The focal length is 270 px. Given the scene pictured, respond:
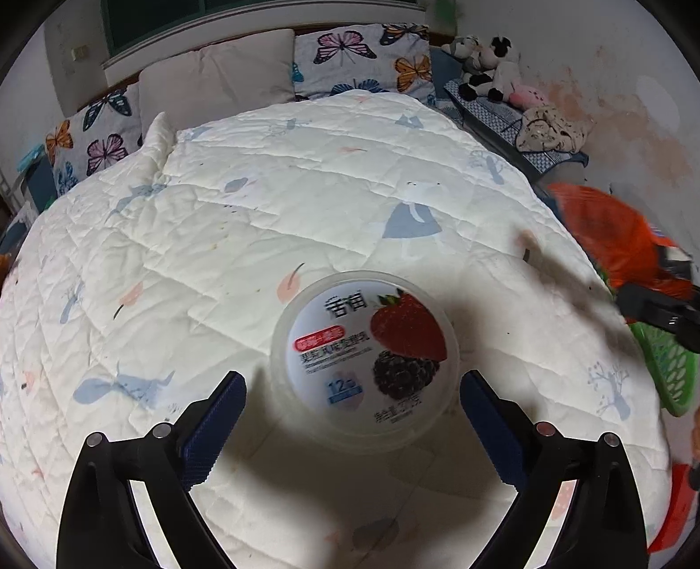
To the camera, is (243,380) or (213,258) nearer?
(243,380)

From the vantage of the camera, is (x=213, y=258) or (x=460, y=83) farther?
(x=460, y=83)

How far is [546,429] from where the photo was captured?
0.06 m

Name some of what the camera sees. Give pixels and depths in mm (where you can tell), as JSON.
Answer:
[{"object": "plain beige pillow", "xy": [219, 70]}, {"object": "round yogurt tub", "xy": [364, 361], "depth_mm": 115}, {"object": "white quilted bedspread", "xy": [272, 226], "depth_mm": 185}]

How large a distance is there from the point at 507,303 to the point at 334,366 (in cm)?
11.6

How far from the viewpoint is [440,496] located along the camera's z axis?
9.4 cm

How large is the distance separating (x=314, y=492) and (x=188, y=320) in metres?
0.12

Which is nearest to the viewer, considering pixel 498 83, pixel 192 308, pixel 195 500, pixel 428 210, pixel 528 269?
pixel 195 500

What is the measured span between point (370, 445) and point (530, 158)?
985 mm

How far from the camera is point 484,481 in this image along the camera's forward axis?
0.316 feet

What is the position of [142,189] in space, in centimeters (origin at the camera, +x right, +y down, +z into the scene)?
(-21.4, -10.1, 21.1)

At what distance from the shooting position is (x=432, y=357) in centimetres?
11.7

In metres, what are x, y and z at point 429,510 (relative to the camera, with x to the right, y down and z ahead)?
(0.037, 0.104, 0.090)

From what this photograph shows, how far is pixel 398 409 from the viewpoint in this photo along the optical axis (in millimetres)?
104

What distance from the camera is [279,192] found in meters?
0.21

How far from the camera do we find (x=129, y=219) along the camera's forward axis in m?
0.19

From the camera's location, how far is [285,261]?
16.8cm

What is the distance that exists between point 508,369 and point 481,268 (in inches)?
2.72
